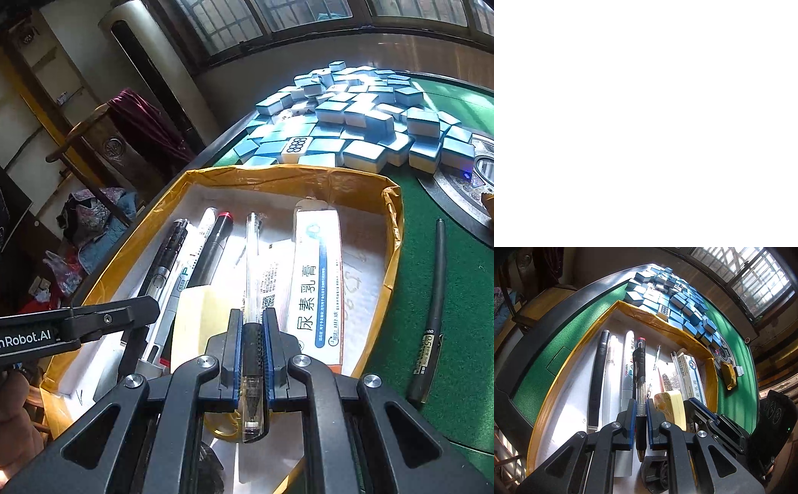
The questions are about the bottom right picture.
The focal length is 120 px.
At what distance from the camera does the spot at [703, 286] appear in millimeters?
887 mm

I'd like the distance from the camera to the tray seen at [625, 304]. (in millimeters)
174 mm

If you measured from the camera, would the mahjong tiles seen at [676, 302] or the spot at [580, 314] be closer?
the spot at [580, 314]

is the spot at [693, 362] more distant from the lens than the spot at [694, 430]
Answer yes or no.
yes

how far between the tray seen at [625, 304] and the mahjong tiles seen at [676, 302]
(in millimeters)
187 mm

